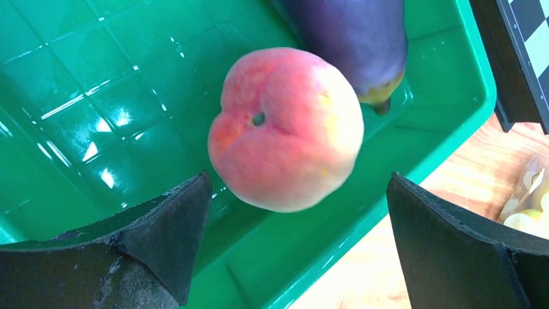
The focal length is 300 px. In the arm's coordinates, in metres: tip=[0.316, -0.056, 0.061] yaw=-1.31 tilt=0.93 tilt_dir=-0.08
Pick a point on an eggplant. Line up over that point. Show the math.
Eggplant: at (341, 8)
Where the gripper would land: (299, 179)
Gap right in the picture ≈ 0.018 m
Gap up in the picture ≈ 0.083 m
Picture right, in the arm's axes = (cos(yaw), sin(yaw)) = (cos(-1.31), sin(-1.31)) = (0.258, -0.966)
Picture up, in the arm's axes = (-sin(yaw), cos(yaw)) = (0.966, 0.258)
Move = gap right × picture right + gap up × picture up = 0.018 × (0.258, -0.966) + 0.083 × (0.966, 0.258) = (0.085, 0.004) m
Goal = tip + move = (0.316, -0.056) + (0.085, 0.004) = (0.401, -0.052) m
Length of the move = √(0.085² + 0.004²) = 0.085 m
Lined up before moving (within 0.02 m)? 0.085 ≥ 0.02, so no
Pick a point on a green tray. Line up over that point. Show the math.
Green tray: at (124, 42)
Where the gripper would land: (299, 179)
Gap right in the picture ≈ -0.080 m
Gap up in the picture ≈ 0.069 m
Picture right, in the arm's axes = (cos(yaw), sin(yaw)) = (cos(-1.31), sin(-1.31)) = (0.258, -0.966)
Picture up, in the arm's axes = (-sin(yaw), cos(yaw)) = (0.966, 0.258)
Move = gap right × picture right + gap up × picture up = -0.080 × (0.258, -0.966) + 0.069 × (0.966, 0.258) = (0.046, 0.095) m
Goal = tip + move = (0.316, -0.056) + (0.046, 0.095) = (0.362, 0.039) m
Length of the move = √(0.046² + 0.095²) = 0.106 m
Lined up before moving (within 0.02 m)? 0.106 ≥ 0.02, so no
